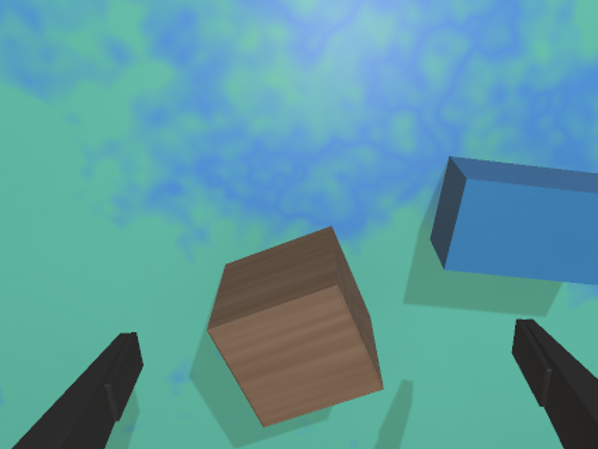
1. I'm wondering how far the block @ x=296, y=328 is from the surface at x=376, y=422. Answer in a sentence.
The segment joining the surface at x=376, y=422 and the block @ x=296, y=328 has a length of 0.09 meters.
2. I'm wondering how far the surface at x=503, y=427 is from the surface at x=31, y=144. Answer in a sentence.
The segment joining the surface at x=31, y=144 and the surface at x=503, y=427 has a length of 0.20 meters.
3. I'm wondering how far the surface at x=149, y=351 is from the surface at x=277, y=211. Answer in a sentence.
The segment joining the surface at x=277, y=211 and the surface at x=149, y=351 has a length of 0.08 meters.
4. I'm wondering how far the surface at x=142, y=72 is from the surface at x=307, y=287. Answer in a sentence.
The segment joining the surface at x=307, y=287 and the surface at x=142, y=72 has a length of 0.08 meters.
